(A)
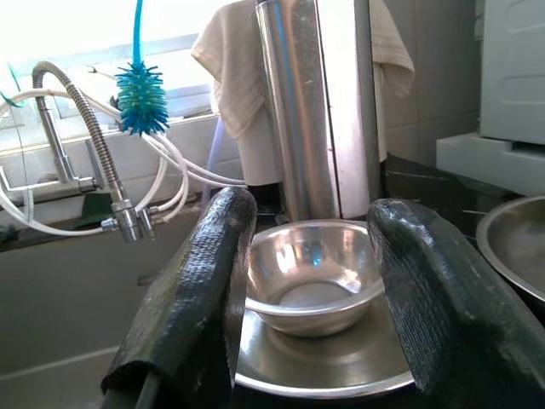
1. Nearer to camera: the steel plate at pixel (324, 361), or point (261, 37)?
the steel plate at pixel (324, 361)
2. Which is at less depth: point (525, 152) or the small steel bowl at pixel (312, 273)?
the small steel bowl at pixel (312, 273)
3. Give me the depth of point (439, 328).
6.1cm
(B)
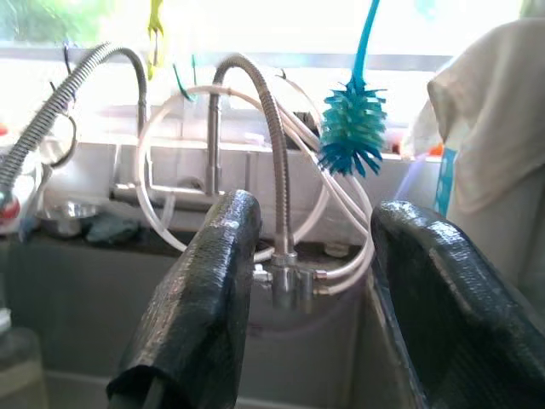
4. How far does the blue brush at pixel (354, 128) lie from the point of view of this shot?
29.5cm
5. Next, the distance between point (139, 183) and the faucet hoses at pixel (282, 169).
22.6cm
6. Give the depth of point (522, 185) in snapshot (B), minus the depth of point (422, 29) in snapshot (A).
-30.3cm
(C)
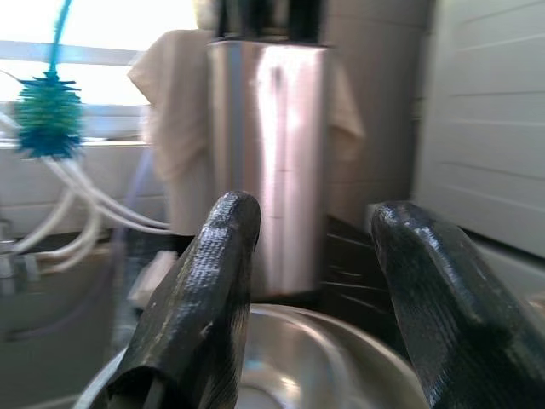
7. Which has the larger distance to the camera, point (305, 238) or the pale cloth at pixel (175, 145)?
the pale cloth at pixel (175, 145)
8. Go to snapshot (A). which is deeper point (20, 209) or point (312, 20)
point (20, 209)
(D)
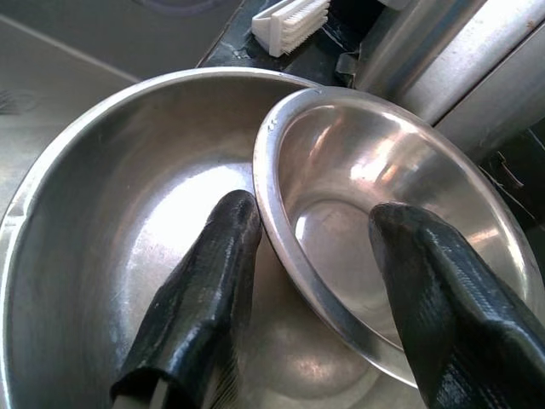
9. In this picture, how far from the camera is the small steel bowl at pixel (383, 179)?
16.1cm
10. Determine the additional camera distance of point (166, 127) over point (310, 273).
4.4cm
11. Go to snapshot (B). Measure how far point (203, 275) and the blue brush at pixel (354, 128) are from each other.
26.1cm
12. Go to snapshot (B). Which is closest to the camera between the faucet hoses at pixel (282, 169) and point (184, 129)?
the faucet hoses at pixel (282, 169)
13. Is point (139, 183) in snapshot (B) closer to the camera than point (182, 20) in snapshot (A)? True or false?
true
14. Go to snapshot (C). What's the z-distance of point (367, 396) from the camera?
19.9cm
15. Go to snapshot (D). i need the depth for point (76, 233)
10.5cm
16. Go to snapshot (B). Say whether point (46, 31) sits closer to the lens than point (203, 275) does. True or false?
false
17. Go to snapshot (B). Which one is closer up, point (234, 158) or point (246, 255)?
point (246, 255)
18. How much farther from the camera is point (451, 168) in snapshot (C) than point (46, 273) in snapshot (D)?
35.1cm
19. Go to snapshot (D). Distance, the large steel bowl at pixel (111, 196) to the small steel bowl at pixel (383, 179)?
11.8cm
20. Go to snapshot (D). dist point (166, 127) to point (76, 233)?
5.2cm
